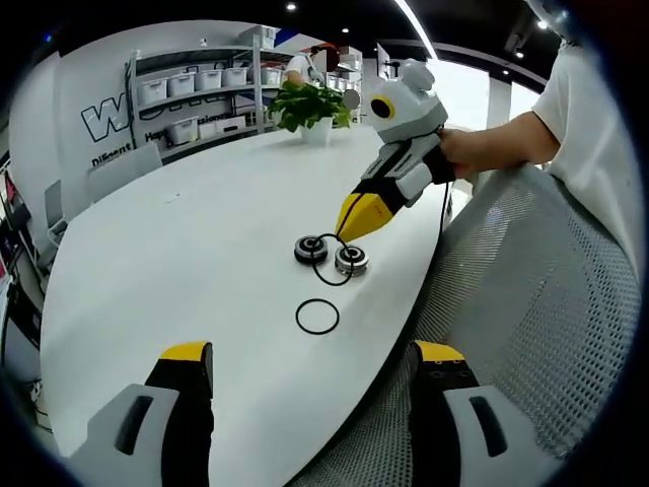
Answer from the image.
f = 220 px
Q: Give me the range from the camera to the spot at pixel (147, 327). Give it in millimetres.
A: 182
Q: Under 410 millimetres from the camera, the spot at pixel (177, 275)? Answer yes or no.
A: yes
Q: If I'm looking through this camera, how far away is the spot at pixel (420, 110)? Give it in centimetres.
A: 15.0
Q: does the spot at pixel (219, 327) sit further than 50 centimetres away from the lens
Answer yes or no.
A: no
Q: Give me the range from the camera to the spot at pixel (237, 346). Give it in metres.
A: 0.182
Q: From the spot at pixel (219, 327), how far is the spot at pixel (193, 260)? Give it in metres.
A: 0.133
